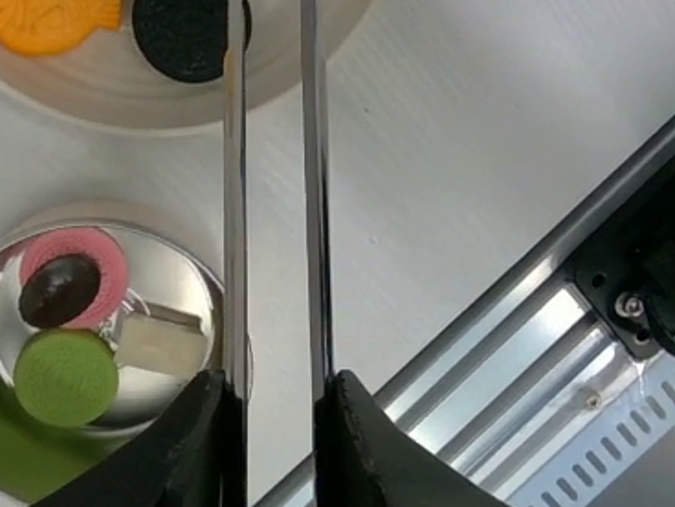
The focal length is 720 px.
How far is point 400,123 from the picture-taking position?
32.6 cm

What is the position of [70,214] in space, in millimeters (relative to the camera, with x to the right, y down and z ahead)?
(-108, -16, 281)

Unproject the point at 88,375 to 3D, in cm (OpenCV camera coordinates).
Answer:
(-10.8, 5.3, 30.0)

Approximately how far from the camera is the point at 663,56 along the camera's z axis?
35.2 cm

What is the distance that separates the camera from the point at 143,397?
0.313 meters

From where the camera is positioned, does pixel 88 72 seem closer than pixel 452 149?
Yes

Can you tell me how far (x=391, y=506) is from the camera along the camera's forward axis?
0.078 metres

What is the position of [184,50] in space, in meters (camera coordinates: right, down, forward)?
(-0.060, -0.078, 0.278)

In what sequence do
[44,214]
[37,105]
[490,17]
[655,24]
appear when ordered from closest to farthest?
1. [37,105]
2. [44,214]
3. [490,17]
4. [655,24]

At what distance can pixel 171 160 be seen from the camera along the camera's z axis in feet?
0.996

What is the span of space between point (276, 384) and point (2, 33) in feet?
0.621

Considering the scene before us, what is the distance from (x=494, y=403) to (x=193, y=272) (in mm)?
168

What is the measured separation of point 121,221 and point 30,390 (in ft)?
0.282

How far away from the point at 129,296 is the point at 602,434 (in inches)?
10.10

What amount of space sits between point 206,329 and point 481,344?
0.139m

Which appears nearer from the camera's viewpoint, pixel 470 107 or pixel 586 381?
pixel 470 107

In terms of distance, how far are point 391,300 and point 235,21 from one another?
0.163 m

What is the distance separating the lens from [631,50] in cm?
34.7

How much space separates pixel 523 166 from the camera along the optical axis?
0.346m

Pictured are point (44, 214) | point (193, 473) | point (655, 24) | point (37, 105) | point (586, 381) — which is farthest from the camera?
point (586, 381)

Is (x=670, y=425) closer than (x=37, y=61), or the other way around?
(x=37, y=61)

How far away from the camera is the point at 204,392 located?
127mm

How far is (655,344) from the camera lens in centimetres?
37.5
